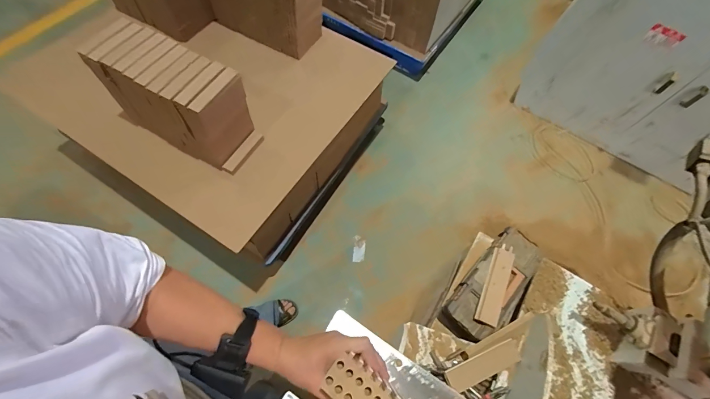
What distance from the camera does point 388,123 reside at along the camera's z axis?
5.191ft

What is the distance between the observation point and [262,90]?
1.304 meters

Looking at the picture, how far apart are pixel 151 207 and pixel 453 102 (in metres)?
1.411

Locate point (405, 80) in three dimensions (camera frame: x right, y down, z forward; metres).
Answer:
(0.274, -0.642, 1.734)

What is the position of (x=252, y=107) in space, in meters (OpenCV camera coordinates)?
(-0.430, -0.385, 1.349)

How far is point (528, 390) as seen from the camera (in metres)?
0.649

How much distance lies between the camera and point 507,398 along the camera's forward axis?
0.657 meters

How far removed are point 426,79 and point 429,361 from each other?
4.831 feet

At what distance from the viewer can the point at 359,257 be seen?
1.368 metres

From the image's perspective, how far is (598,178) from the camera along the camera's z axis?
5.167ft

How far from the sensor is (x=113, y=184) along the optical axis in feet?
4.596

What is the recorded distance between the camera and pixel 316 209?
137.6 centimetres

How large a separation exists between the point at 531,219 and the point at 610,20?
2.732 feet

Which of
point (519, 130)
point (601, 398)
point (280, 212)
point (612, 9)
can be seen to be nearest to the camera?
point (601, 398)

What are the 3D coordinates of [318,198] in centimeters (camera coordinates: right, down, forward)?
(-15.0, -0.6, 133.9)

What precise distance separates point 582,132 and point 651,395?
4.241 feet

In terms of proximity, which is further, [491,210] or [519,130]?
[519,130]

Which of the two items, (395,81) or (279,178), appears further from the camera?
(395,81)

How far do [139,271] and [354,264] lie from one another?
1057 millimetres

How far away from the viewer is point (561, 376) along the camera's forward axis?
677 mm

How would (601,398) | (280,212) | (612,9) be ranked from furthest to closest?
(612,9) > (280,212) > (601,398)

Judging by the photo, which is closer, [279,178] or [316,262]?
[279,178]

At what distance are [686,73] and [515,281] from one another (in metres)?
1.207
